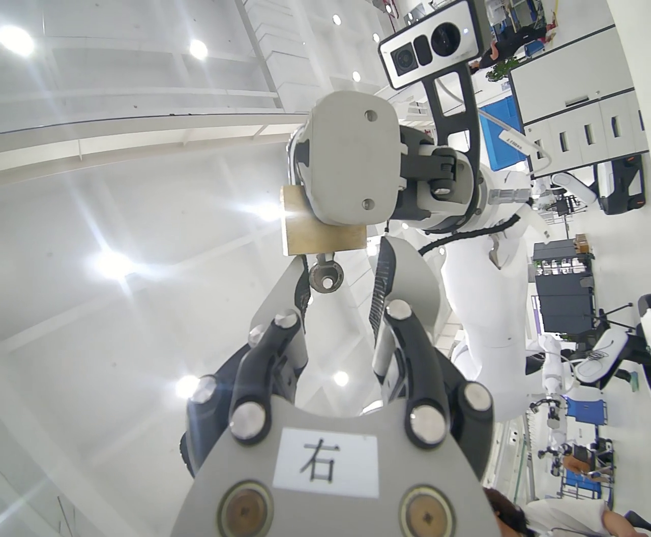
pixel (x=85, y=456) camera range - 2.04 metres
